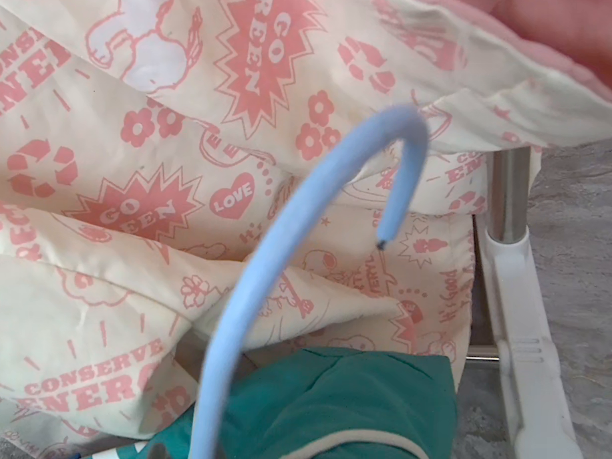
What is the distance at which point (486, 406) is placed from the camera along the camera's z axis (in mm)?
369

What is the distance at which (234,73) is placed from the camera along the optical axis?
0.177 m

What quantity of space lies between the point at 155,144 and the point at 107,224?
4.0 centimetres

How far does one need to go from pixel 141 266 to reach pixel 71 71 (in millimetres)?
75

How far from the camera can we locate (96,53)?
0.141 meters

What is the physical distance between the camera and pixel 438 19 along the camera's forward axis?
0.424 ft

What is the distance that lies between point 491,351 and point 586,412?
64mm

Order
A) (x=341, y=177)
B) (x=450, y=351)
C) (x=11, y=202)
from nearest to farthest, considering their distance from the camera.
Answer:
(x=341, y=177) < (x=11, y=202) < (x=450, y=351)

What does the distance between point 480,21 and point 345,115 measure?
0.349 ft

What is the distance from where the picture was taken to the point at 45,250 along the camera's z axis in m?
0.136

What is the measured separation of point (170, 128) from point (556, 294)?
333 mm

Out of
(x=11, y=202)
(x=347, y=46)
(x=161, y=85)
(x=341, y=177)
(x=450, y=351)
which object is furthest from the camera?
(x=450, y=351)

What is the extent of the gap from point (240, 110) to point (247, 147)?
0.021 m

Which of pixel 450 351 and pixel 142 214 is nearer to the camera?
pixel 142 214

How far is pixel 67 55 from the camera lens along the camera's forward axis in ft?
0.487

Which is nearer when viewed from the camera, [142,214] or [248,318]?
[248,318]

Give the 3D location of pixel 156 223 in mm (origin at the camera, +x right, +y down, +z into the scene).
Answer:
(-72, -3, 205)

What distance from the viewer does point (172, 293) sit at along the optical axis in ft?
0.566

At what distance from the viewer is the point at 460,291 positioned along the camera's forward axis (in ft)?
1.285

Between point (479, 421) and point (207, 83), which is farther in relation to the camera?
point (479, 421)

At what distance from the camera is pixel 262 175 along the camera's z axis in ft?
0.791

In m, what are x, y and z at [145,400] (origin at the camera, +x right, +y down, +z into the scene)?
(-0.066, 0.066, 0.177)

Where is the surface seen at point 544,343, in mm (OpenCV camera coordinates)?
(146, 67, 343)
